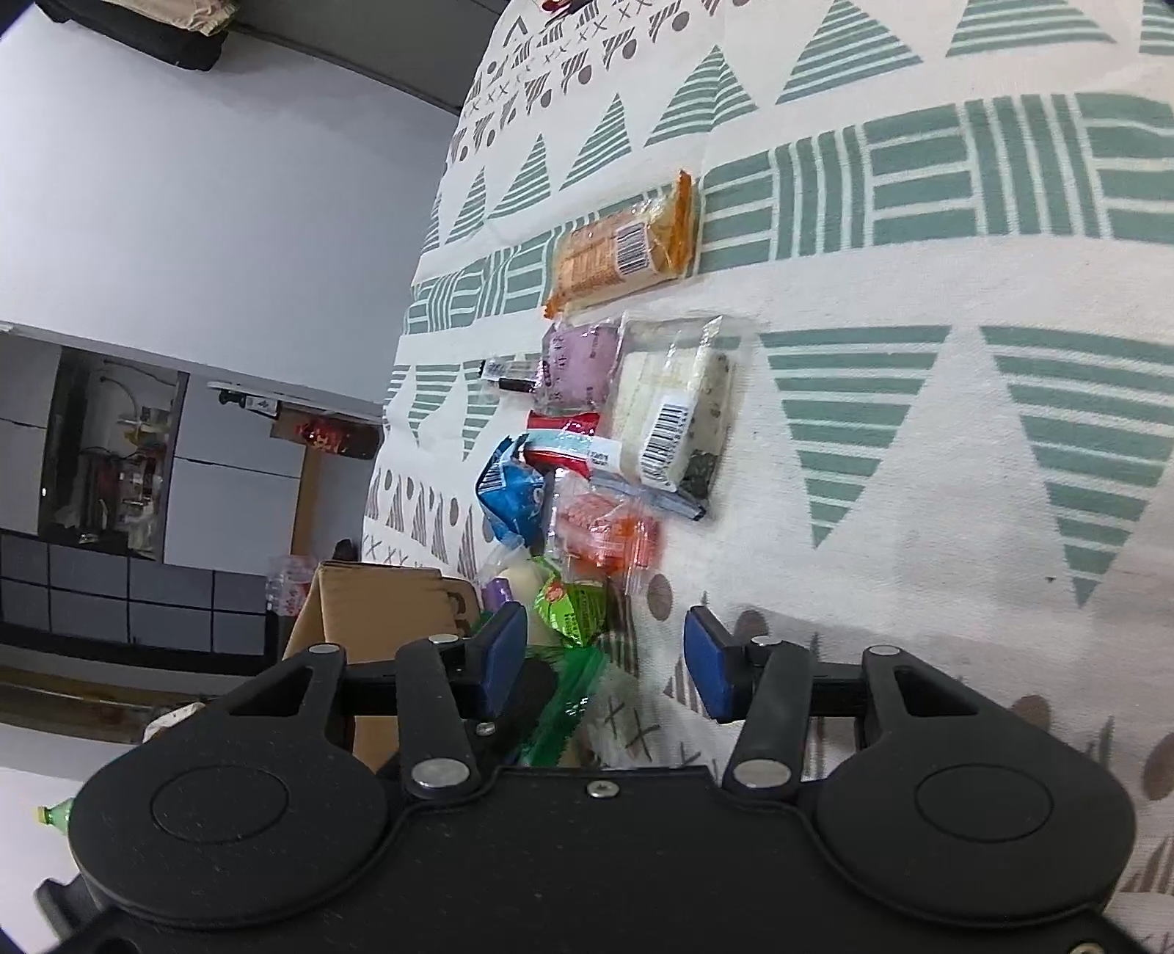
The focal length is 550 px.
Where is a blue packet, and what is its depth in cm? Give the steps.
Location: (507, 485)
Opposite edges: (482, 506), (543, 481)
Apparent span = √((543 − 482)² + (506 − 481)²) = 66 px
Actual span ≈ 3.3 cm
Depth = focal length × actual span / apparent span = 550 × 3.3 / 66 = 27.5 cm
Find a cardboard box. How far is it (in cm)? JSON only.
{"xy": [365, 607], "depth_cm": 26.5}
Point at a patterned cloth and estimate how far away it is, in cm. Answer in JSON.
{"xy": [939, 197], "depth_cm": 13.4}
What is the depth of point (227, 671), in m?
2.466
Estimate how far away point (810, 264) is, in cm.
17.4
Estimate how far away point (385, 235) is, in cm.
128.4
